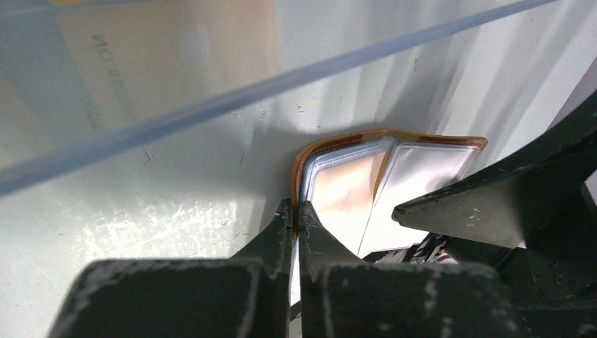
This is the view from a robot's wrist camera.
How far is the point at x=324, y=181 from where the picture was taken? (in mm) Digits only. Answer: 158
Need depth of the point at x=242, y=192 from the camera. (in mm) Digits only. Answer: 134
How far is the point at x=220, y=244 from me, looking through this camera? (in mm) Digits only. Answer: 143
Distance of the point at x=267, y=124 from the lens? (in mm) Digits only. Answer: 121
